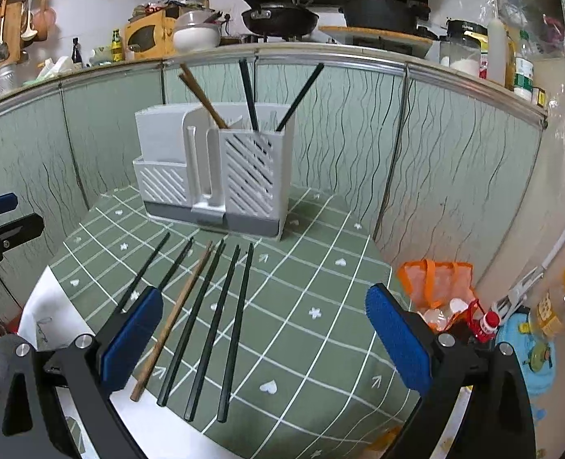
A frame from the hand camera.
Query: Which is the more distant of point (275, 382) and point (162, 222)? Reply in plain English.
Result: Point (162, 222) is deeper.
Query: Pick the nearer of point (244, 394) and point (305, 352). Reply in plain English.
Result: That's point (244, 394).
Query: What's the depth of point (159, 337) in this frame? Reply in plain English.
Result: The camera is 221 millimeters from point (159, 337).
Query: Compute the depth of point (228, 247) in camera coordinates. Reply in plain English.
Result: The depth is 351 millimeters.
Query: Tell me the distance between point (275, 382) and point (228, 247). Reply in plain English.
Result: About 202 millimeters, straight-line.
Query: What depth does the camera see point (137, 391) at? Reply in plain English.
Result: 170 millimeters from the camera.
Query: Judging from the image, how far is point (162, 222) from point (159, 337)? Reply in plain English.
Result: They're about 220 millimeters apart.
